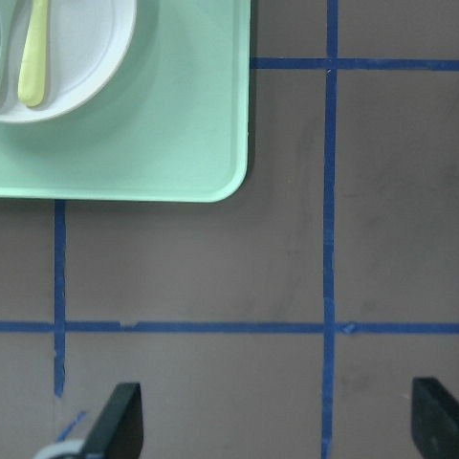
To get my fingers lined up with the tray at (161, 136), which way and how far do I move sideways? left by 8.5 cm
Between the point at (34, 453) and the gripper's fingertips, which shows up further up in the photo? the gripper's fingertips
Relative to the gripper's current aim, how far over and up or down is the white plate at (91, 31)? left by 14.6 cm, up by 20.9 cm
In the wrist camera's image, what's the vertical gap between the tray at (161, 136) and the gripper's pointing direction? up by 11.7 cm
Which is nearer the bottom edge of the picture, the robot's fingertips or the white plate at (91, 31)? the robot's fingertips
